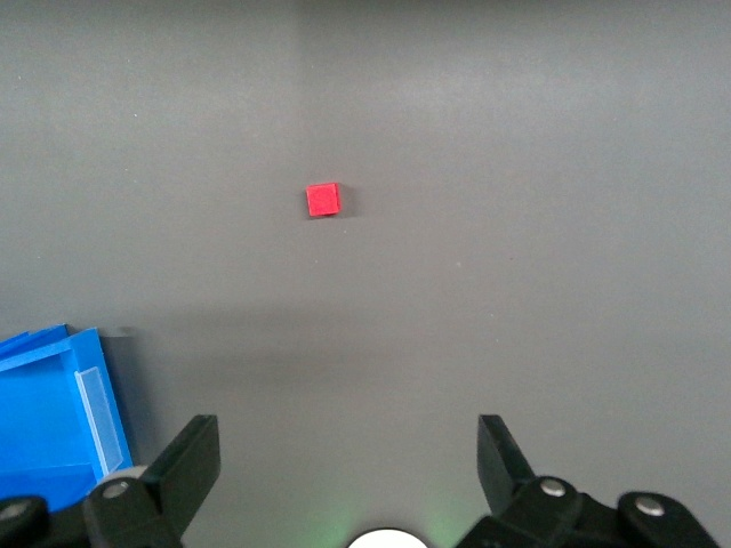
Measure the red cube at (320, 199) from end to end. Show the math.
Physical size ≈ 3.9 cm
Edges: (307, 201), (339, 197)
Apparent size = √((339 − 307)² + (201 − 197)²) = 32 px
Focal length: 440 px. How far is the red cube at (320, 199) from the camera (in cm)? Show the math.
Depth = focal length × physical size / apparent size = 440 × 3.9 / 32 = 53.6 cm
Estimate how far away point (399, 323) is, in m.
0.612
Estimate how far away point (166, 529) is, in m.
0.086
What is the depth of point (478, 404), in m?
0.637
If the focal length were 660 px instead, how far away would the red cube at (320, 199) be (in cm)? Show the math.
Depth = focal length × physical size / apparent size = 660 × 3.9 / 32 = 80.4 cm
